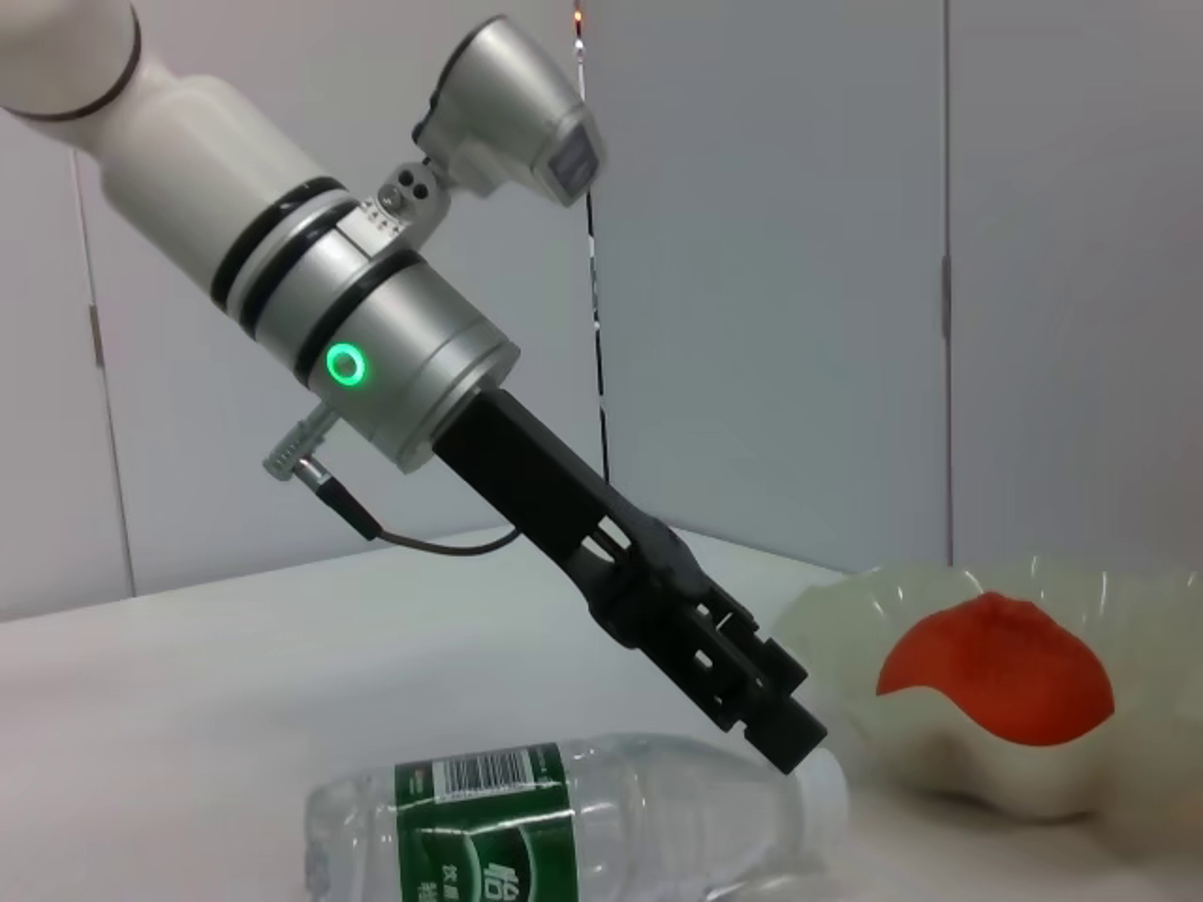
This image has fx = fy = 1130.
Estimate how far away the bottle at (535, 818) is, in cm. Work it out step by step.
Actual span: about 17.3 cm
Opposite edges: (307, 818), (846, 818)
Apparent span = 846 - 307 = 539 px
Depth = focal length * actual span / apparent span = 1130 * 17.3 / 539 = 36.3 cm
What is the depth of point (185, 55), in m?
0.77
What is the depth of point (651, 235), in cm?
90.1
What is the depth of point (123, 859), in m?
0.44
